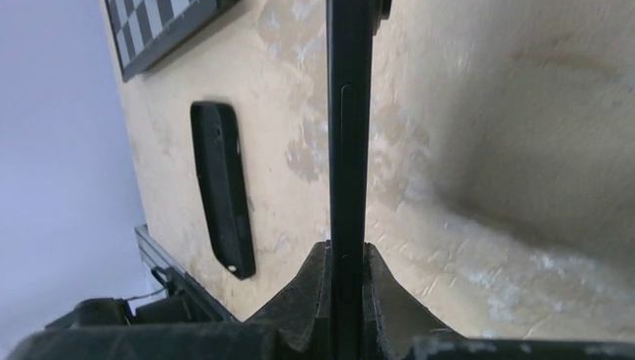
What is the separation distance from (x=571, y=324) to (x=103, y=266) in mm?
784

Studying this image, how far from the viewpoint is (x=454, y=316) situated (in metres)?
0.185

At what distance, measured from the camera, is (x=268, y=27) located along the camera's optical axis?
0.880ft

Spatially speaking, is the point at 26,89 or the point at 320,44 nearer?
the point at 320,44

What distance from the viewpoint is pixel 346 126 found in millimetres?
83

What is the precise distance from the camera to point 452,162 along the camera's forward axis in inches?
6.69

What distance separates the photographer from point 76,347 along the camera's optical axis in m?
0.035

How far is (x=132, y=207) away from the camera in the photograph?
779 mm

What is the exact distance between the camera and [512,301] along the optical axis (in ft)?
0.516

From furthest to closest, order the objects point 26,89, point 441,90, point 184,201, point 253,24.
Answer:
point 26,89
point 184,201
point 253,24
point 441,90

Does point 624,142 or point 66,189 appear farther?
point 66,189

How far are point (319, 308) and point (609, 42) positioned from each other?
10.7cm

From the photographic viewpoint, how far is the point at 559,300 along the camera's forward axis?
141 mm

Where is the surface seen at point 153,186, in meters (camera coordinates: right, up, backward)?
(-0.231, -0.011, -0.625)

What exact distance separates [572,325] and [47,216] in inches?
30.24

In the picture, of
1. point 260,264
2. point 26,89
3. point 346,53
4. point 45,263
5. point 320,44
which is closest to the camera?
point 346,53

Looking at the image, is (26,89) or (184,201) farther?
(26,89)

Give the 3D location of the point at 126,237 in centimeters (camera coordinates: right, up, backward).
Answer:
(-33.6, -10.2, -78.2)

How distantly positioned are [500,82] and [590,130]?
0.114 feet

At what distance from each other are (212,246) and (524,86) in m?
0.339

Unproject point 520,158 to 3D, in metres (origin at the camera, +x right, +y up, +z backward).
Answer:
(0.071, 0.008, -0.144)

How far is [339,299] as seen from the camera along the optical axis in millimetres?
92

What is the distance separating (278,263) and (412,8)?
216mm
